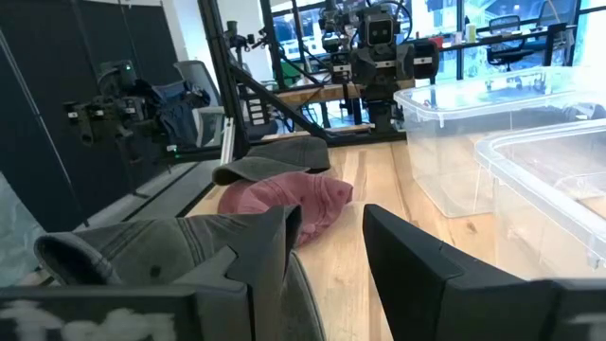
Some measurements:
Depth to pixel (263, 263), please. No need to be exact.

7 cm

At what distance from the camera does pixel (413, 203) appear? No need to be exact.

46 cm

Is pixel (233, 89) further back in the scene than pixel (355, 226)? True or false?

true

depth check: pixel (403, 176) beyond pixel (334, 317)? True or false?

true

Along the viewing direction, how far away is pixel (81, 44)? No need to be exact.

261 cm

